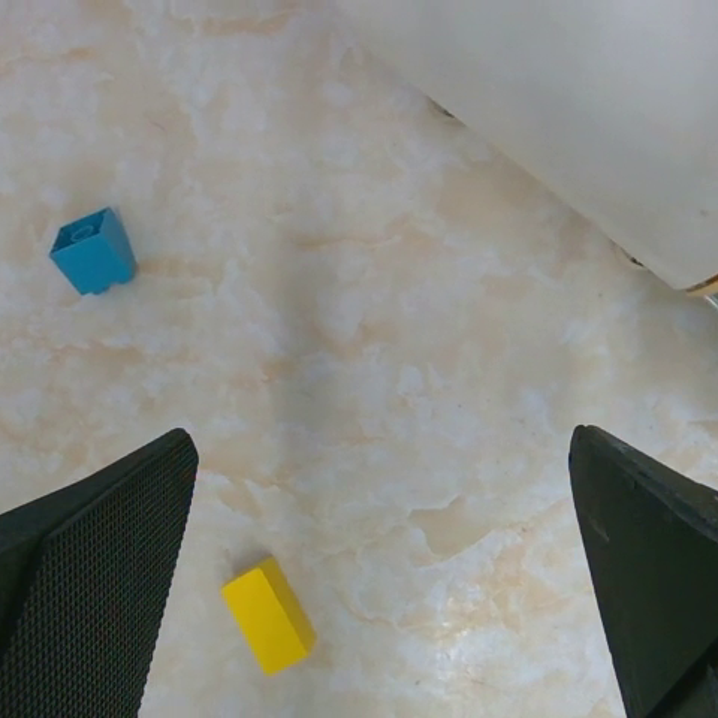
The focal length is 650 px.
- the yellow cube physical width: 3.1cm
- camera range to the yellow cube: 32.2cm
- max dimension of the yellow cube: 4.9cm
